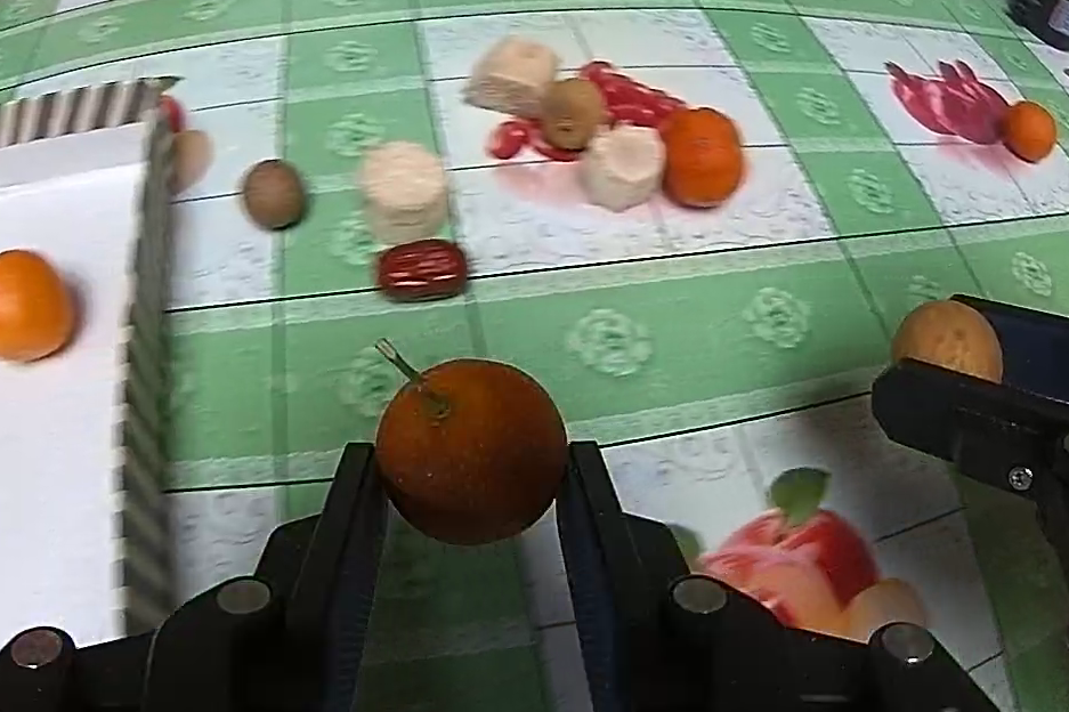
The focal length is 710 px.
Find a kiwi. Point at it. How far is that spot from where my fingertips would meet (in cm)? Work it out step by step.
Where the fingertips would meet: at (468, 465), depth ≈ 13.1 cm
Kiwi: at (273, 193), depth ≈ 21.3 cm
Ahead = object depth − fingertip depth = 21.3 − 13.1 = 8.2 cm
Right of the fingertips ≈ -6.1 cm
Down from the fingertips ≈ -6.2 cm
Straight-line distance = √(ahead² + right² + down²) = √(8.2² + (-6.1)² + (-6.2)²) = 12.0 cm
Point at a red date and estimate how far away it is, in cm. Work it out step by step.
Location: (421, 270)
Opposite edges: (375, 276), (467, 265)
Size in the image = √((467 − 375)² + (276 − 265)²) = 93 px
Real size ≈ 2.6 cm
Depth = focal length × real size / size in the image = 710 × 2.6 / 93 = 19.8 cm
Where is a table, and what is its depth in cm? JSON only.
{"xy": [847, 242], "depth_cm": 22.8}
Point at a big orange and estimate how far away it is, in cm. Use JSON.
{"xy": [704, 156], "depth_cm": 21.3}
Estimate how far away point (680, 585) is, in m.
0.078
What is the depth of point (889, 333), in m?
0.206
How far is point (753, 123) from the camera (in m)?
0.261
